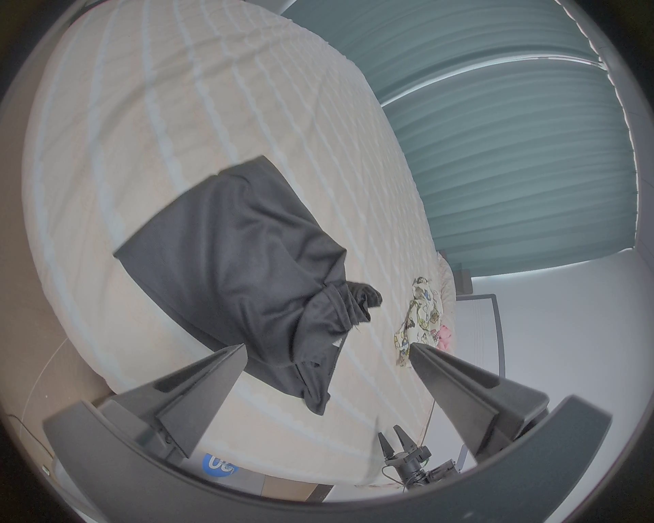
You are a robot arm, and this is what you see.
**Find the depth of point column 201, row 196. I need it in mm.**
Close to 141 mm.

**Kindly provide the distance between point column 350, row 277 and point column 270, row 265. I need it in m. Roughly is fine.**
Roughly 0.18 m.

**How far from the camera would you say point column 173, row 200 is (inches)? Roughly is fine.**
The camera is 5 in from point column 173, row 200.

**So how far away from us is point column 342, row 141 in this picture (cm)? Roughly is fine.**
Estimated at 39 cm.

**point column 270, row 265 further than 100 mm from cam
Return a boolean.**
True

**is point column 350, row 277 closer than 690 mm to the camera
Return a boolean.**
True

